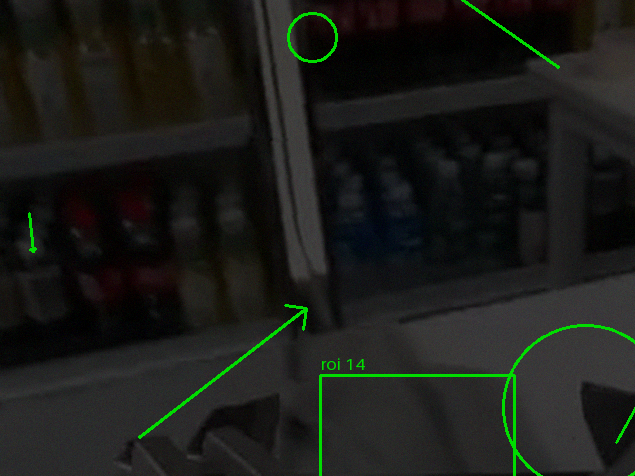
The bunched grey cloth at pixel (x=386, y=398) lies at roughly 370 millimeters from the camera.
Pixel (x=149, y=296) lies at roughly 1199 millimeters from the camera.
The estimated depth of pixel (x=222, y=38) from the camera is 1098 millimeters.
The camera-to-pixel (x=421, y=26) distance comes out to 1132 millimeters.
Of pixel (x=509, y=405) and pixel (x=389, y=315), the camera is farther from pixel (x=389, y=315).
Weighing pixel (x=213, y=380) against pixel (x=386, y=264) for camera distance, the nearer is pixel (x=213, y=380).
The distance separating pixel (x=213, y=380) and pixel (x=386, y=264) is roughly 847 millimeters.
